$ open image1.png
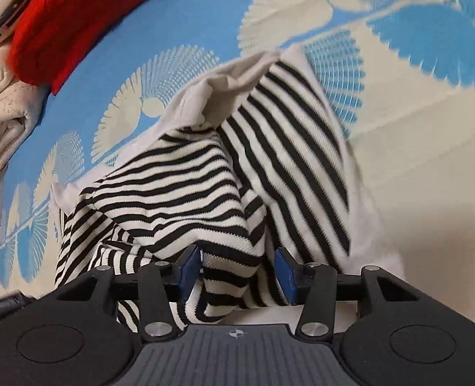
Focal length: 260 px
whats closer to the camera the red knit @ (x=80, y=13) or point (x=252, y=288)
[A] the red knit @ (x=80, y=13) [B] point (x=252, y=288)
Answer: B
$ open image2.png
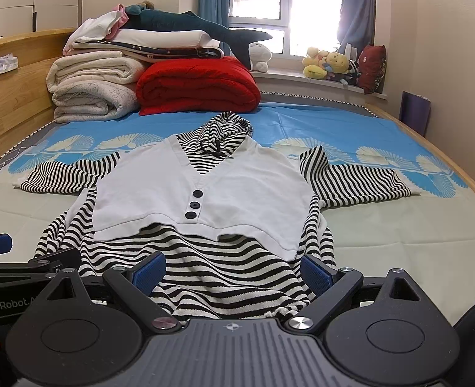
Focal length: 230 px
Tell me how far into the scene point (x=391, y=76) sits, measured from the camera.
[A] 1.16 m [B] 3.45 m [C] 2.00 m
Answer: A
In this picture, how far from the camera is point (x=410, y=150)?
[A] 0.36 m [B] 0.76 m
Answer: B
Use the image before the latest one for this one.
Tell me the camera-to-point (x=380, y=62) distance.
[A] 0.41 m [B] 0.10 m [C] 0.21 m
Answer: C
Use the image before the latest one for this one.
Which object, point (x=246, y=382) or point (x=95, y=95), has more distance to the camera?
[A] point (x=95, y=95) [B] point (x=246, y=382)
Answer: A
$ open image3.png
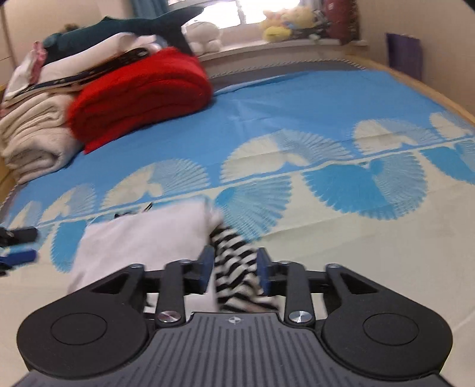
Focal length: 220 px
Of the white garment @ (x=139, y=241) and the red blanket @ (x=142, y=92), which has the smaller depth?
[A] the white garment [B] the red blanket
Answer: A
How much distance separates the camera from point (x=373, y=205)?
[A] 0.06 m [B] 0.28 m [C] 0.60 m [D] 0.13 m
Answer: B
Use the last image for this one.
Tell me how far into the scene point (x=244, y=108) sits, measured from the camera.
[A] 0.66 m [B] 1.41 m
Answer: A
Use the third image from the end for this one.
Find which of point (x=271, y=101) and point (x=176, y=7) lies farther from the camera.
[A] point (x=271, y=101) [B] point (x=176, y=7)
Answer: B
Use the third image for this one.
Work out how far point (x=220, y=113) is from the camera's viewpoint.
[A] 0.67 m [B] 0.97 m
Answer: A
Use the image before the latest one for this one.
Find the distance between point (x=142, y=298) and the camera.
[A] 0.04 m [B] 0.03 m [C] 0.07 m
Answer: C
